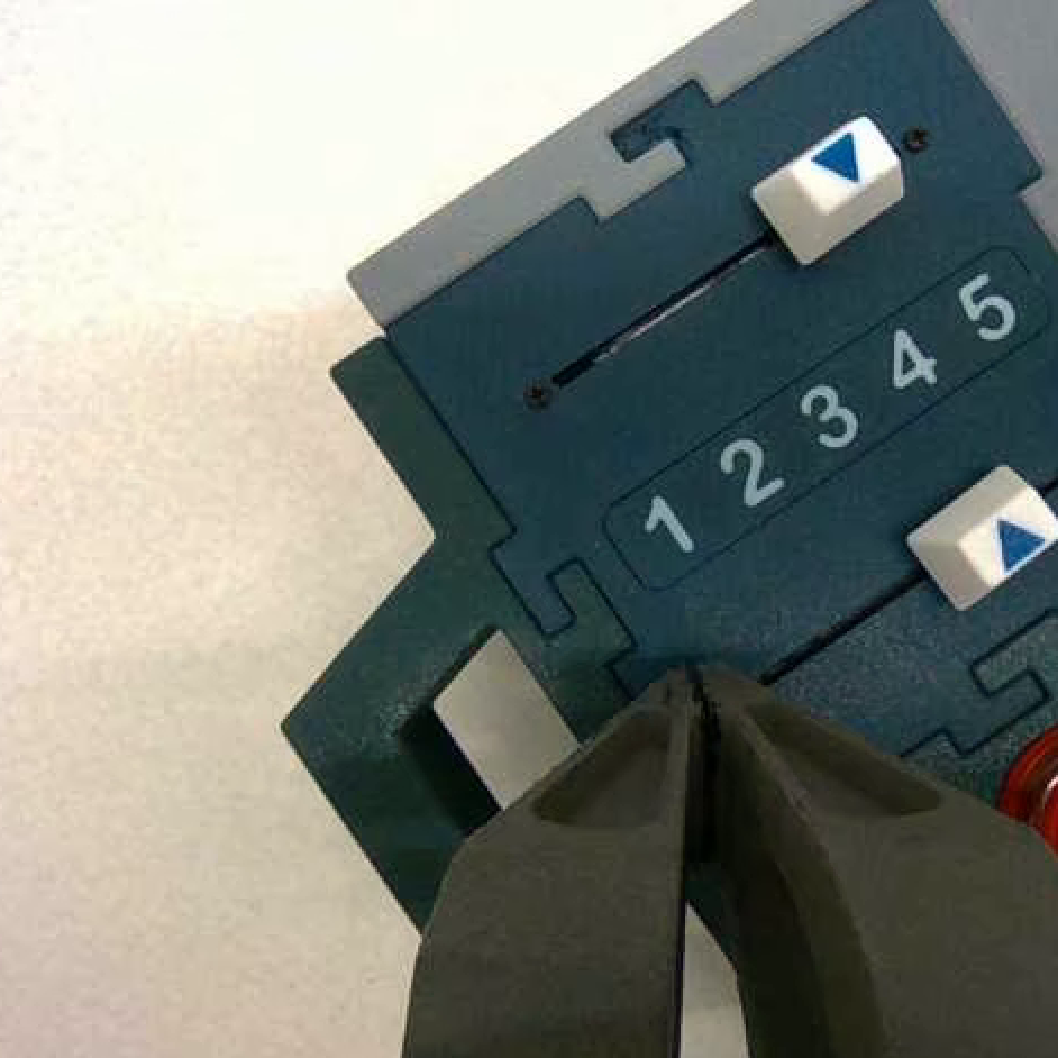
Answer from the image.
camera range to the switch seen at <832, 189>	13 cm
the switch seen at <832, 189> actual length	2 cm
